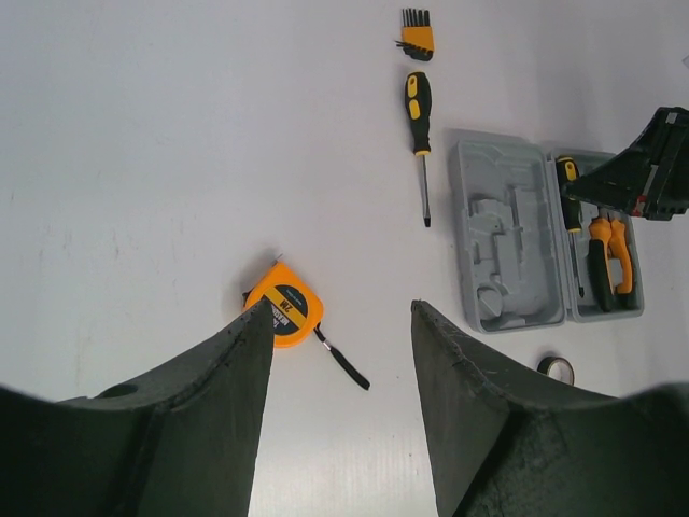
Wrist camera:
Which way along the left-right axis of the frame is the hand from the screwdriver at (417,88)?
left
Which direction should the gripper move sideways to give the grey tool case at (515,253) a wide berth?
left
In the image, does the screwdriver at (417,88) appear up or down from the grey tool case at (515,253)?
up
